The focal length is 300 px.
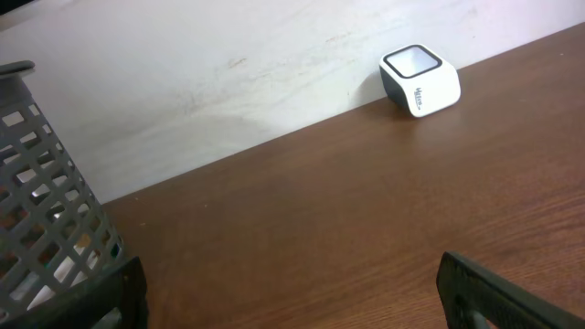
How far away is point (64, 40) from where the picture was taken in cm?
52.3

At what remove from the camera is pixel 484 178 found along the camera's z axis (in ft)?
1.103

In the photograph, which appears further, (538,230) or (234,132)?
(234,132)

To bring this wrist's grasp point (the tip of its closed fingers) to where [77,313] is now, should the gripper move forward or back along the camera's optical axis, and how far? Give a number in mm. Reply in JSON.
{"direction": "back", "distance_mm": 30}

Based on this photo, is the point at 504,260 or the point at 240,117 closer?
the point at 504,260

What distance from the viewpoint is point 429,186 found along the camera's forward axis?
357mm

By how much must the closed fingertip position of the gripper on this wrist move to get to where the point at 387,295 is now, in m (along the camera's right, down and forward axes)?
(0.083, 0.082, 0.166)

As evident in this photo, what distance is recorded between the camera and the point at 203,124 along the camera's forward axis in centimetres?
61.6

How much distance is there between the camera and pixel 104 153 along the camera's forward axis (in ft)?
2.059

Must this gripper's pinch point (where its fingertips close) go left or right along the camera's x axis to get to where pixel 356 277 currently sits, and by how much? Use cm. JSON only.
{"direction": "right", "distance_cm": 6.2}

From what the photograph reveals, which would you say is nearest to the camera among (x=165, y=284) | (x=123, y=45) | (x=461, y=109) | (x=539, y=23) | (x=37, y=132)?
(x=37, y=132)

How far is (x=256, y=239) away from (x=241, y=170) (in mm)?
211

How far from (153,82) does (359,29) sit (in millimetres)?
406

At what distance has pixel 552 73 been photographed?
0.470 m

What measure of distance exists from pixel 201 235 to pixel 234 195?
9.1 cm

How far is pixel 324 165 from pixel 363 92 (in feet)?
0.730

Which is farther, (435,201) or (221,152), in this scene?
(221,152)

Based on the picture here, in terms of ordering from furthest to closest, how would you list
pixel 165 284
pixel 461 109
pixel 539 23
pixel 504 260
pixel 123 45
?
pixel 539 23
pixel 123 45
pixel 461 109
pixel 165 284
pixel 504 260

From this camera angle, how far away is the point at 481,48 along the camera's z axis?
59.4cm

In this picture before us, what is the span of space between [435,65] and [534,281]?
364 mm

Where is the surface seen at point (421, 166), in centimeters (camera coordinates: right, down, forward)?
(16.9, 0.2, 39.3)

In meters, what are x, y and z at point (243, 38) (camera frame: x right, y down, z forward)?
(-0.093, -0.233, 0.546)

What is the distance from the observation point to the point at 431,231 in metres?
0.301

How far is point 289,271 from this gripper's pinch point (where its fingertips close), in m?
0.242

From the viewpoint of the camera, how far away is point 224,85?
22.93 inches

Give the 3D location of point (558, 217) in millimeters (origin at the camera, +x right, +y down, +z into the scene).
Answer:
(239, 47, 266)

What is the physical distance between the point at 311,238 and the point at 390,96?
35.0 centimetres
